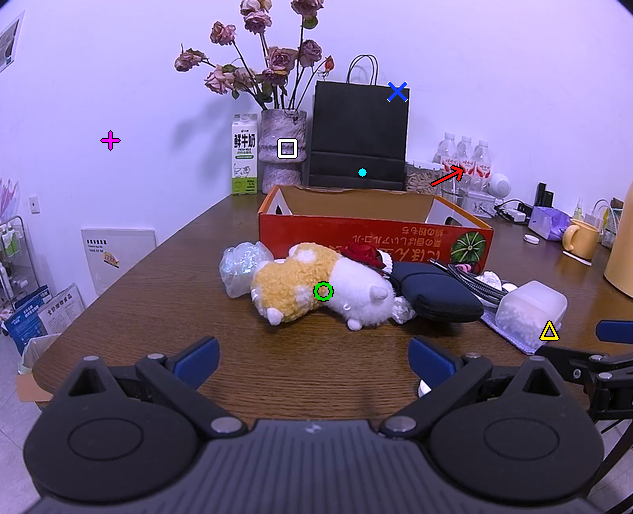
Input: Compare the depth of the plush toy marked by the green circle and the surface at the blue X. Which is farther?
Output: The surface at the blue X
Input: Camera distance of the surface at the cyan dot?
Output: 77.7 cm
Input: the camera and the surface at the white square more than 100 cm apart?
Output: No
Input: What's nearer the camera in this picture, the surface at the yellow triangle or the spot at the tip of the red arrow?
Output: The surface at the yellow triangle
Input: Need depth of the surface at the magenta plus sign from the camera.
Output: 86.6 cm
